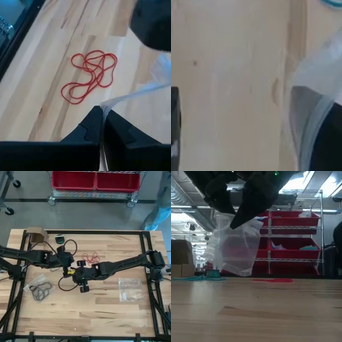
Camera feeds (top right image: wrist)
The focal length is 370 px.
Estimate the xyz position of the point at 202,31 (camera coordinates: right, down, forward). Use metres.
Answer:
(-0.037, -0.037, 0.244)

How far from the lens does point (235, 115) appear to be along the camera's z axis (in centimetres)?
24.4

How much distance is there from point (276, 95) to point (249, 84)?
21 mm

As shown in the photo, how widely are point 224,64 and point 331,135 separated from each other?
16.9 centimetres

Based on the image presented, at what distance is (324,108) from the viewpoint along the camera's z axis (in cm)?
9.2

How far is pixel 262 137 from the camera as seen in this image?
24.9cm

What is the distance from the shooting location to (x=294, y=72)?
26.8cm

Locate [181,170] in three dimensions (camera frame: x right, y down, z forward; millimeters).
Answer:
(-46, 51, 223)

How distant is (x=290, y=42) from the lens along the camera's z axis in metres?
0.271

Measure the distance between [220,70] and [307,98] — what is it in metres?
0.151

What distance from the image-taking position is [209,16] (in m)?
0.248

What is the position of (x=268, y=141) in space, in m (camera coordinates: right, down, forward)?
(0.007, 0.036, 0.250)

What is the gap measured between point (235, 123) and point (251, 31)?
0.217 feet

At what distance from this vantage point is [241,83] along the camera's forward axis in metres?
0.249

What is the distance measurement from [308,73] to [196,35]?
0.086 meters

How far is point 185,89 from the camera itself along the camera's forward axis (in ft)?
0.762

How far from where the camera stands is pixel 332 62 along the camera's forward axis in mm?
279
